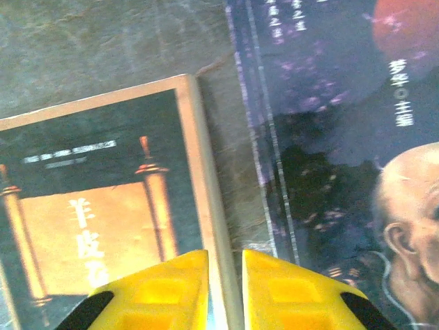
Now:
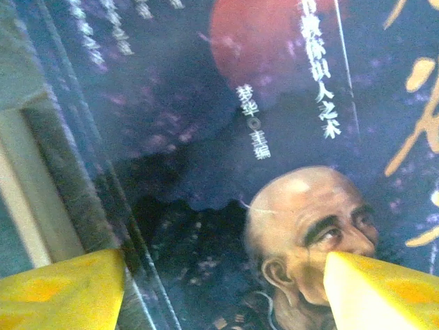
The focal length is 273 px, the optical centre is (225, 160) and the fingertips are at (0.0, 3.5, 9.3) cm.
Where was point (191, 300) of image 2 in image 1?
[313, 243]
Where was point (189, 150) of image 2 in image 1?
[337, 111]
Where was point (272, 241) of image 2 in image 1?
[399, 207]
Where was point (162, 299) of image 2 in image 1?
[289, 237]
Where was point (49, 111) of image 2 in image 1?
[216, 80]
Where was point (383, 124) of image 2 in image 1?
out of view
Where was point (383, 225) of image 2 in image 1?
out of view
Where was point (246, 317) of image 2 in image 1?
[360, 273]
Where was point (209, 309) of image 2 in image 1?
[327, 255]
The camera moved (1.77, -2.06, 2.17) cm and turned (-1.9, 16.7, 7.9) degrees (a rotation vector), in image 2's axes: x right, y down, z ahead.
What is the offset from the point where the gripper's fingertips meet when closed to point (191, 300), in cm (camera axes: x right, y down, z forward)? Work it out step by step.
Match in image 1: (313, 243)
Lens distortion: small
With the camera's turn undone = (313, 243) rotated by (1.9, -16.7, -7.9) degrees = (240, 222)
Shift in y = 222 - 300 = -78 px
Pixels from centre = 222 - 160 = 62 px
Depth = (focal length · move down - pixels from centre · move ahead) / shift = (273 · (-2.06) - 62 · 2.17) / (-78) = (-562.38 - 134.54) / (-78) = -696.92 / (-78) = 8.9 cm
Right of the camera = (x - centre x) · depth / focal length = (191 - 225) · 8.9 / 273 = -1.1 cm
Down from the camera = (y - centre y) · depth / focal length = (300 - 160) · 8.9 / 273 = 4.6 cm
From the fingertips = (right, down, depth) - fingertips = (-1.1, 4.6, 8.9) - (0.0, 3.5, 9.3) = (-1.1, 1.1, -0.4) cm
Between the fingers? yes
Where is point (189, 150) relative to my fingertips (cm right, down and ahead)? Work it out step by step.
Match in image 1: (337, 111)
Lens distortion: small
With the camera's turn undone = (337, 111) rotated by (1.9, -16.7, -7.9) degrees = (245, 96)
Shift in x = 245 - 189 = 56 px
Pixels from centre = 245 - 225 = 20 px
Depth = (focal length · move right - pixels from centre · move ahead) / shift = (273 · 1.77 - 20 · 2.17) / 56 = (483.21 - 43.4) / 56 = 439.81 / 56 = 7.9 cm
Right of the camera = (x - centre x) · depth / focal length = (189 - 225) · 7.9 / 273 = -1.0 cm
Down from the camera = (y - centre y) · depth / focal length = (150 - 160) · 7.9 / 273 = -0.3 cm
From the fingertips = (right, down, depth) - fingertips = (-1.0, -0.3, 7.9) - (0.0, 3.5, 9.3) = (-1.0, -3.8, -1.4) cm
Between the fingers? no
